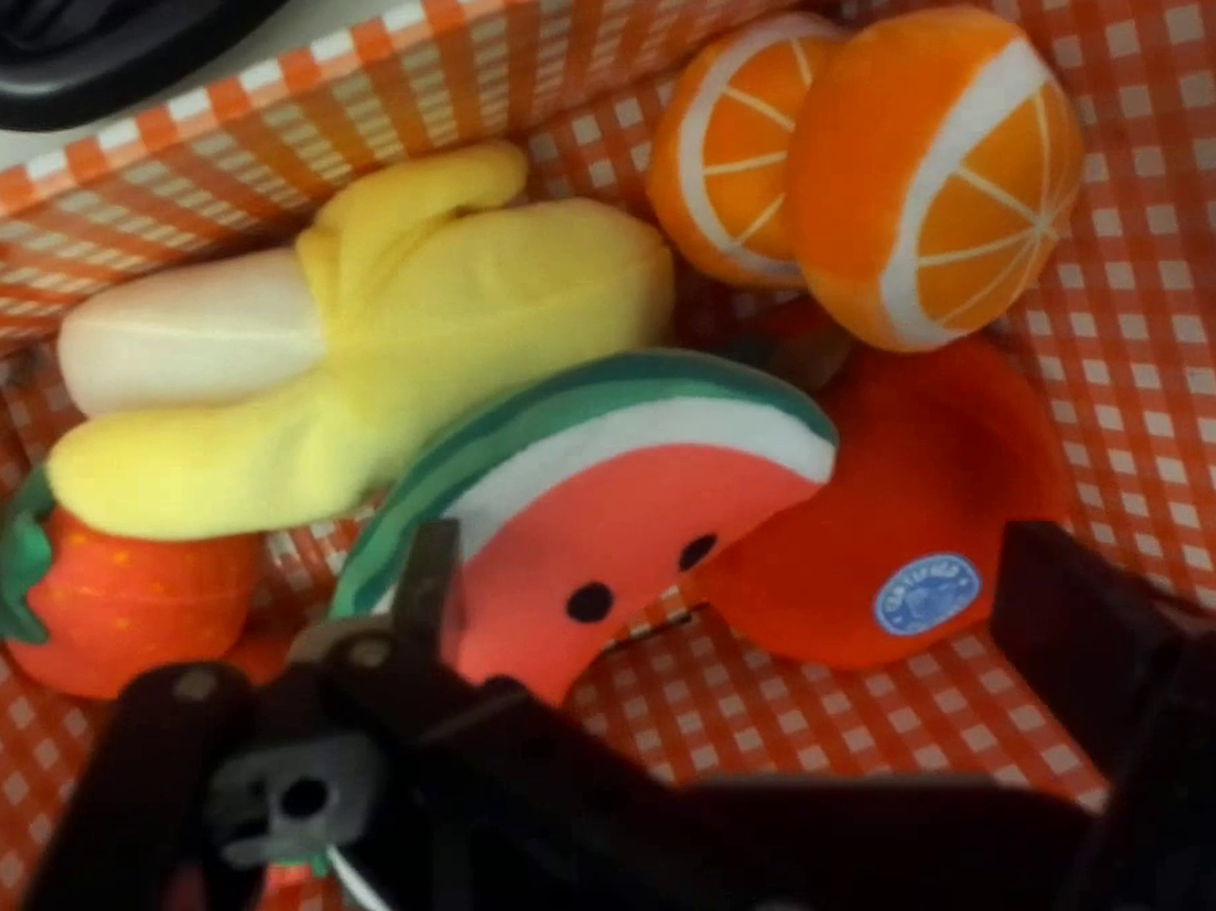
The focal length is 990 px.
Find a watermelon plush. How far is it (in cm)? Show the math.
Location: (615, 469)
Edges: (489, 405), (649, 601)
Size in pixels = sqrt((649 - 489)^2 + (601 - 405)^2) = 253 px
Physical size: about 4.5 cm
Distance from the camera = focal length * physical size / size in pixels = 990 * 4.5 / 253 = 17.6 cm
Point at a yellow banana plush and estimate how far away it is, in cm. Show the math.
Location: (477, 293)
Edges: (61, 506), (606, 206)
Size in pixels = sqrt((606 - 61)^2 + (506 - 206)^2) = 622 px
Physical size: about 12.3 cm
Distance from the camera = focal length * physical size / size in pixels = 990 * 12.3 / 622 = 19.6 cm
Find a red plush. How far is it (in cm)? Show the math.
Location: (861, 574)
Edges: (785, 656), (1011, 366)
Size in pixels = sqrt((1011 - 785)^2 + (656 - 366)^2) = 368 px
Physical size: about 7.3 cm
Distance from the camera = focal length * physical size / size in pixels = 990 * 7.3 / 368 = 19.6 cm
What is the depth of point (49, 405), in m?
0.234
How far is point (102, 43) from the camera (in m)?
0.200
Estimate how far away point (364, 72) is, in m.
0.139
